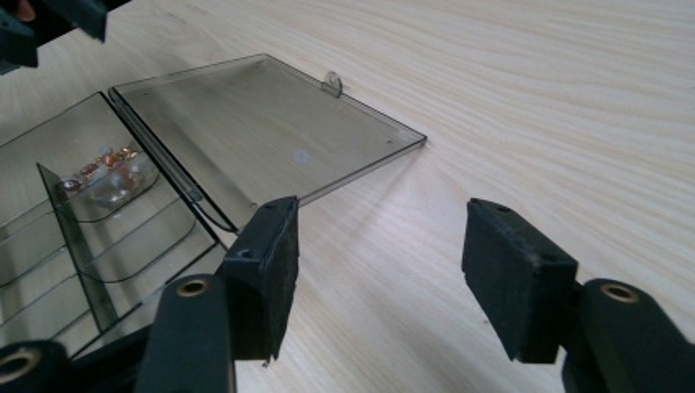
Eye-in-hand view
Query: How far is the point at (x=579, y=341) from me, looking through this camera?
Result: 6.5 centimeters
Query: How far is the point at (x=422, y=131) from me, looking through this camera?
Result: 21.9 centimeters
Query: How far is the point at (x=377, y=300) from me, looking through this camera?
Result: 16.1 centimeters
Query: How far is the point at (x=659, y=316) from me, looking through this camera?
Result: 5.9 centimeters
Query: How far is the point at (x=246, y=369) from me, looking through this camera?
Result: 15.2 centimeters
